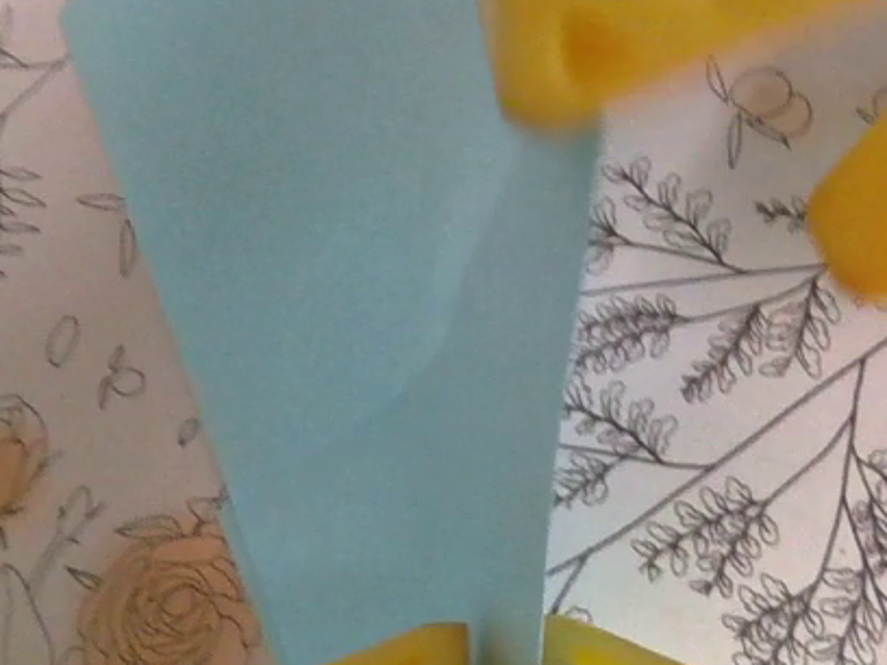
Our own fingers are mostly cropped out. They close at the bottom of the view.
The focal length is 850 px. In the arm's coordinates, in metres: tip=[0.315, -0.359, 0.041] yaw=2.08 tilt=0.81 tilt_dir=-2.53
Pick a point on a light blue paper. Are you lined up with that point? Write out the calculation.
Light blue paper: at (359, 240)
Where the gripper would land if lowered vertically: (513, 660)
Error right in the picture ≈ -0.023 m
Error up in the picture ≈ 0.062 m
Picture right, in the arm's axes = (cos(yaw), sin(yaw)) = (cos(2.08), sin(2.08)) = (-0.487, 0.873)
Picture up, in the arm's axes = (-sin(yaw), cos(yaw)) = (-0.873, -0.487)
Move = error right * picture right + error up * picture up = -0.023 * (-0.487, 0.873) + 0.062 * (-0.873, -0.487) = (-0.043, -0.050) m
New position = tip + move = (0.315, -0.359) + (-0.043, -0.050) = (0.272, -0.409) m
Length of the move = sqrt((-0.043)^2 + (-0.050)^2) = 0.066 m
Lined up (within 0.02 m)? 0.066 >= 0.02, so no
